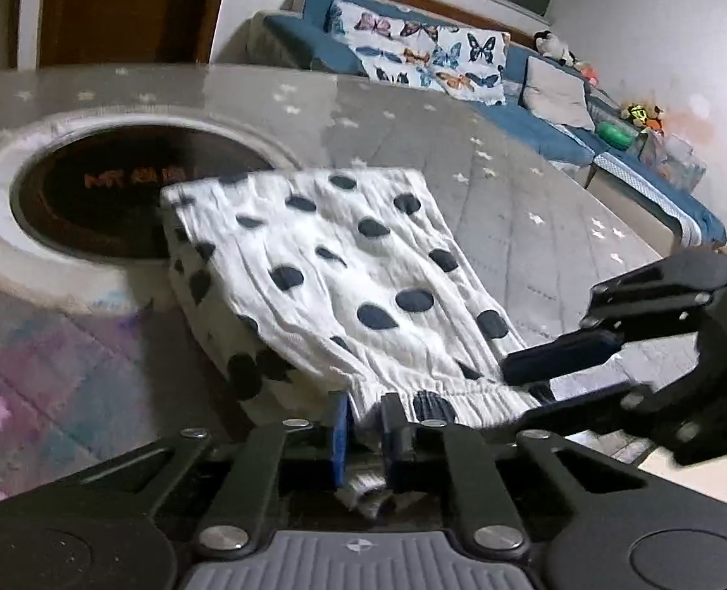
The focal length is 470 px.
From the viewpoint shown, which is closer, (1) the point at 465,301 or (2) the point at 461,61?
(1) the point at 465,301

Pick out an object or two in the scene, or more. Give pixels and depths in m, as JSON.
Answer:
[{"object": "blue sofa", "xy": [542, 128], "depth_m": 2.403}, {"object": "round inset burner", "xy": [105, 199], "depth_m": 0.313}, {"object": "grey star-patterned table", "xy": [10, 351], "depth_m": 0.188}]

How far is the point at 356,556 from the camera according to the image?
0.191 ft

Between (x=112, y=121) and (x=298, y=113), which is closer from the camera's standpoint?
(x=112, y=121)

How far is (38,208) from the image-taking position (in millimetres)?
282

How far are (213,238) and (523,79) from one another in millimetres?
2999

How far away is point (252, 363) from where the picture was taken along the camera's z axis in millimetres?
197

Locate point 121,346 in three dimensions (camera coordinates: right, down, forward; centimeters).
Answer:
(-12.4, 2.7, 21.8)

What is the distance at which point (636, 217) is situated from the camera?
2283 mm

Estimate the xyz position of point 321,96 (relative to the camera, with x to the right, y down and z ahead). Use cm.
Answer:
(-5.9, -28.0, 61.9)

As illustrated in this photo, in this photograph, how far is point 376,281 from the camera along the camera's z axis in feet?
0.877

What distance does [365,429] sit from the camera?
160 millimetres

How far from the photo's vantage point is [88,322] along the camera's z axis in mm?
221

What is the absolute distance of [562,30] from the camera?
319.0 centimetres

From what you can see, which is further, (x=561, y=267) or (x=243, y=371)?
(x=561, y=267)

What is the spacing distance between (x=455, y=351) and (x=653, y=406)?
0.102 meters

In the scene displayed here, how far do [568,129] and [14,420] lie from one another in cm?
300.5

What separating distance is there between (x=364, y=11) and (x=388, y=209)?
2132 millimetres
